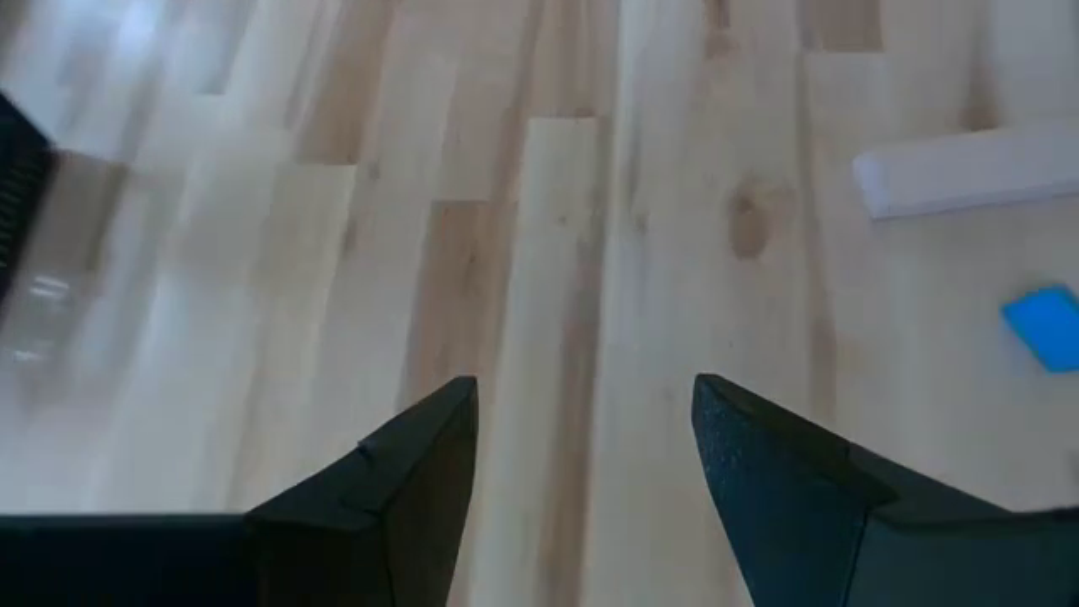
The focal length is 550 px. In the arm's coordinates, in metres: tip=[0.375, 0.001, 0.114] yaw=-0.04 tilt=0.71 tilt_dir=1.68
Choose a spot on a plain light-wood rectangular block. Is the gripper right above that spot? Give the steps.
Plain light-wood rectangular block: pixel (1009, 166)
Spot straight below the gripper: (608, 458)
Error right in the image ~ 0.181 m
Error up in the image ~ 0.121 m
Image right, in the arm's axes = (cos(yaw), sin(yaw)) = (cos(-0.04), sin(-0.04)) = (0.999, -0.040)
Image up, in the arm's axes = (-sin(yaw), cos(yaw)) = (0.040, 0.999)
Move = error right * image right + error up * image up = 0.181 * (0.999, -0.040) + 0.121 * (0.040, 0.999) = (0.186, 0.114) m
Goal = tip + move = (0.375, 0.001) + (0.186, 0.114) = (0.561, 0.115) m
Distance to move = sqrt(0.186**2 + 0.114**2) = 0.218 m
Lined up (within 0.02 m)? 0.218 >= 0.02, so no
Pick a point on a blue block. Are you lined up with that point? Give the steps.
Blue block: pixel (1042, 314)
Spot straight below the gripper: (608, 458)
Error right in the image ~ 0.174 m
Error up in the image ~ 0.052 m
Image right, in the arm's axes = (cos(yaw), sin(yaw)) = (cos(-0.04), sin(-0.04)) = (0.999, -0.040)
Image up, in the arm's axes = (-sin(yaw), cos(yaw)) = (0.040, 0.999)
Move = error right * image right + error up * image up = 0.174 * (0.999, -0.040) + 0.052 * (0.040, 0.999) = (0.176, 0.045) m
Goal = tip + move = (0.375, 0.001) + (0.176, 0.045) = (0.551, 0.046) m
Distance to move = sqrt(0.176**2 + 0.045**2) = 0.182 m
Lined up (within 0.02 m)? 0.182 >= 0.02, so no
